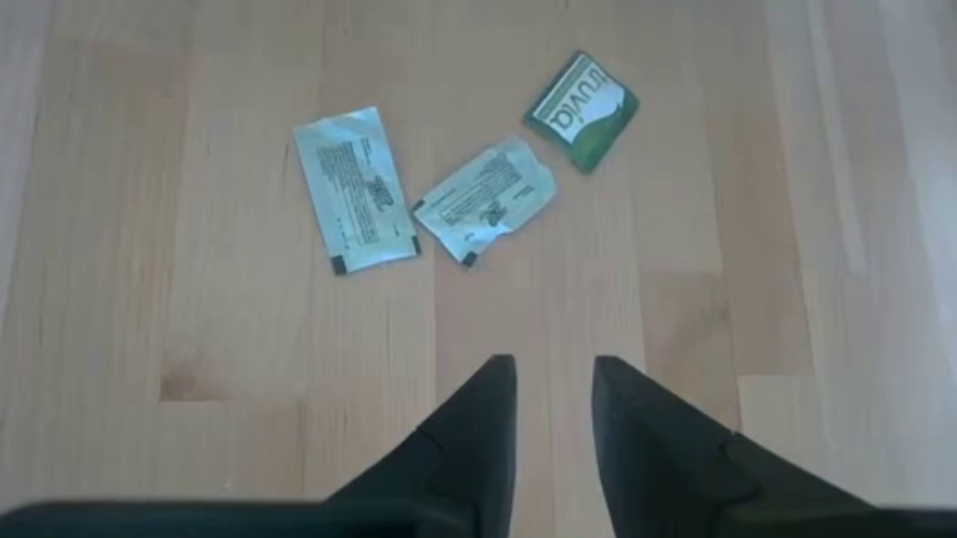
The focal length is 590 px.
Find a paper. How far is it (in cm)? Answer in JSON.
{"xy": [343, 150], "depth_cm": 23.3}
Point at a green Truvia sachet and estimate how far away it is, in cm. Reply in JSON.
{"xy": [582, 110], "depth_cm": 27.3}
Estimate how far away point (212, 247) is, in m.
0.21
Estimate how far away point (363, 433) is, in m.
0.21
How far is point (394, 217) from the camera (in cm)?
23.4
